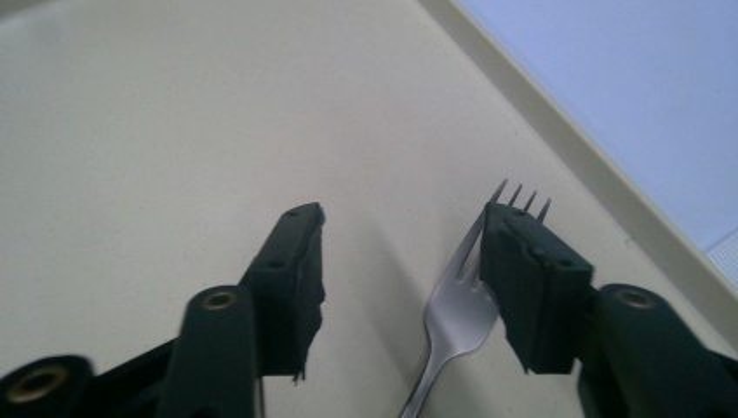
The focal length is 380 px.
How far is the fork near (453, 314) from me, looking through this camera (mm)? Answer "null" if you can't see it.
=> Roughly 141 mm
Next, the distance between the surface at (498, 331) and the surface at (510, 262). Give it in mm.
=> Roughly 65 mm
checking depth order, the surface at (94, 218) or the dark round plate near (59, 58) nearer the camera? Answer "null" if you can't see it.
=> null
